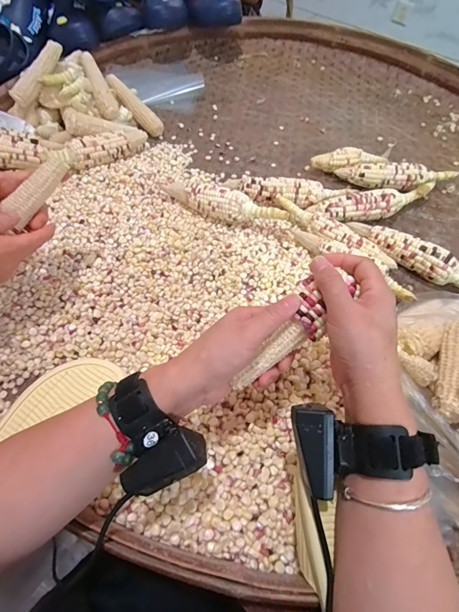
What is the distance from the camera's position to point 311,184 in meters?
0.586

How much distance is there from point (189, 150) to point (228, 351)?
0.595m

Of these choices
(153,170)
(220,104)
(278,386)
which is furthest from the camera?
(220,104)

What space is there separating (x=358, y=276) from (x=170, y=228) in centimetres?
34.9

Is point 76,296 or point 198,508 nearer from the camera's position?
point 198,508

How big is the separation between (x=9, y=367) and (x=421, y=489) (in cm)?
47.8

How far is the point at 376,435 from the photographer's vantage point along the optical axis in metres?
0.245

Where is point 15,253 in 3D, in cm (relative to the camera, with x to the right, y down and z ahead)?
(-24.5, -6.1, 38.1)

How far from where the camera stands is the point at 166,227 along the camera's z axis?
0.561 metres

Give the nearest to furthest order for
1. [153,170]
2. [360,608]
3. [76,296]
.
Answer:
1. [360,608]
2. [76,296]
3. [153,170]

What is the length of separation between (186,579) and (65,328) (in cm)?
32.5

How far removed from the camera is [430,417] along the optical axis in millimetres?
329

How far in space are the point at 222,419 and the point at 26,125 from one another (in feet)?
2.208

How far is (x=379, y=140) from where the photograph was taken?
0.767m

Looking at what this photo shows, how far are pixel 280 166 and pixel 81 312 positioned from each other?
488 mm

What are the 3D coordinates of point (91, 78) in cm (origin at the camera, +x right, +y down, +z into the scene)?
(-28.4, -46.7, 68.4)

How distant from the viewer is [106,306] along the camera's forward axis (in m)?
0.476

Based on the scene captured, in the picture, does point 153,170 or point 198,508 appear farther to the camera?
point 153,170

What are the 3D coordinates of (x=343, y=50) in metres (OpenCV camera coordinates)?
(0.330, -0.738, 0.959)

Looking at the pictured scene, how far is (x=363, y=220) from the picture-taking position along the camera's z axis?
59.8 centimetres

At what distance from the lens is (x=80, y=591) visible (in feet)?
1.280

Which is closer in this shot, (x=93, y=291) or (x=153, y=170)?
(x=93, y=291)

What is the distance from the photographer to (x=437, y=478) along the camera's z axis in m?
0.347
